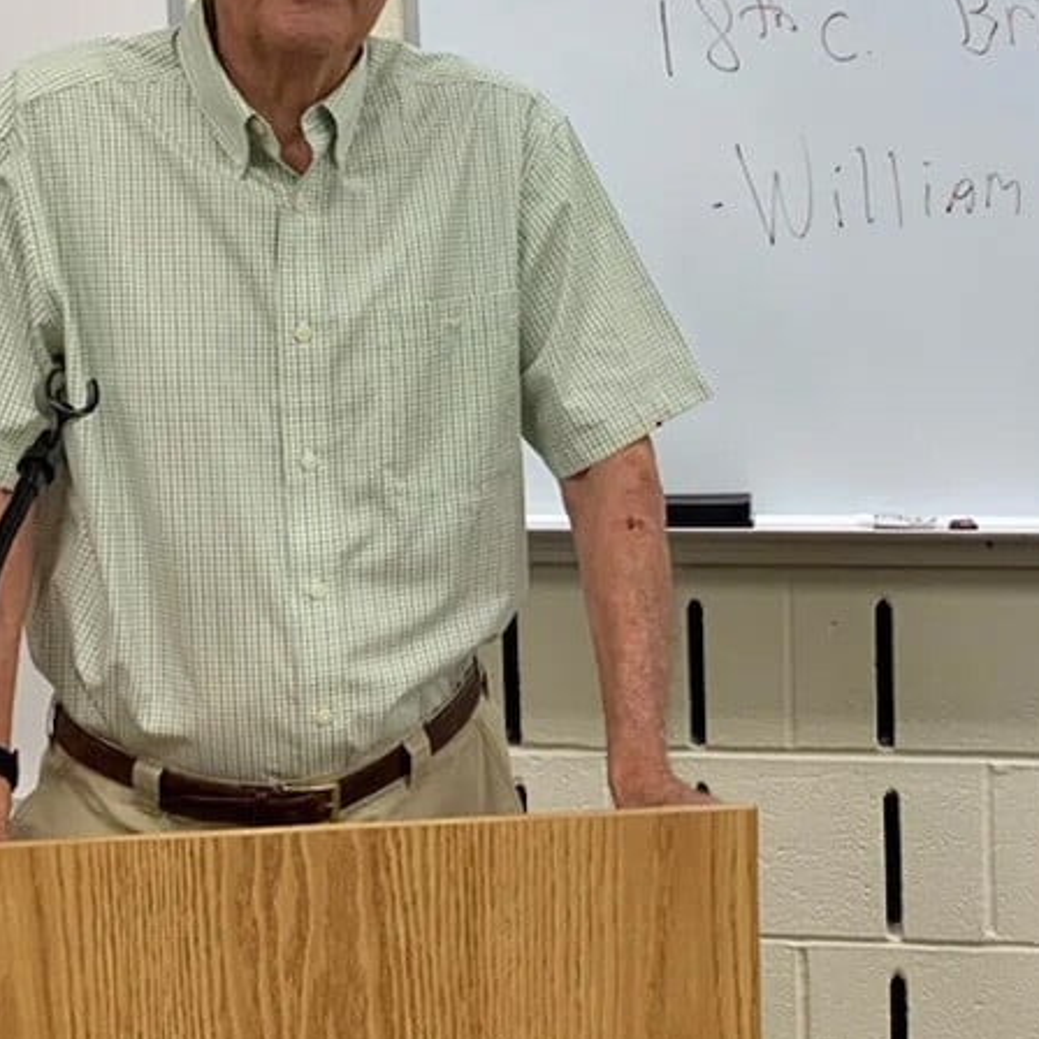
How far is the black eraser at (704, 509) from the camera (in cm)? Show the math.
Edges: (666, 512), (752, 510)
Real size ≈ 8.9 cm
Size in the image = √((752 − 666)² + (512 − 510)²) = 86 px
Focal length ≈ 1670 px
Depth = focal length × real size ÷ size in the image = 1670 × 8.9 ÷ 86 = 172.8 cm
